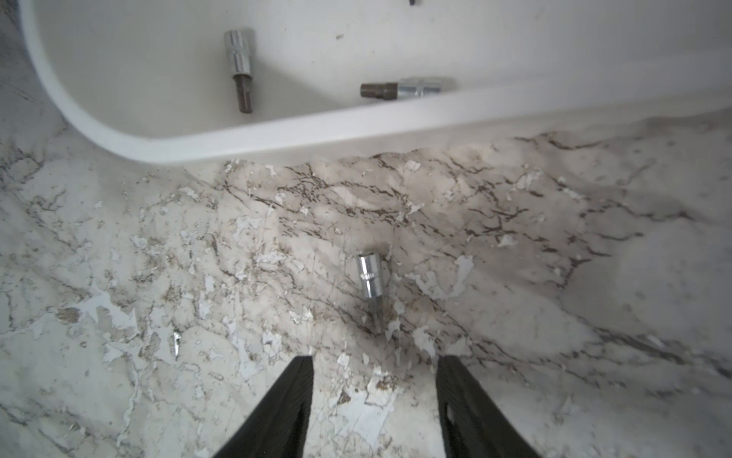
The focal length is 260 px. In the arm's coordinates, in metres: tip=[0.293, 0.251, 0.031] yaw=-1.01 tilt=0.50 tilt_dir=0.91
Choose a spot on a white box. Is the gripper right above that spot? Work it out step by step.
White box: at (277, 134)
Where the gripper would land: (379, 344)
Error right in the picture ≈ -0.012 m
Error up in the picture ≈ 0.069 m
Picture right, in the arm's axes = (cos(yaw), sin(yaw)) = (cos(-1.01), sin(-1.01)) = (0.532, -0.847)
Picture up, in the arm's axes = (-sin(yaw), cos(yaw)) = (0.847, 0.532)
Move = error right * picture right + error up * picture up = -0.012 * (0.532, -0.847) + 0.069 * (0.847, 0.532) = (0.052, 0.047) m
Goal = tip + move = (0.293, 0.251) + (0.052, 0.047) = (0.345, 0.298) m
Length of the move = sqrt(0.052^2 + 0.047^2) = 0.070 m
Lined up (within 0.02 m)? 0.070 >= 0.02, so no
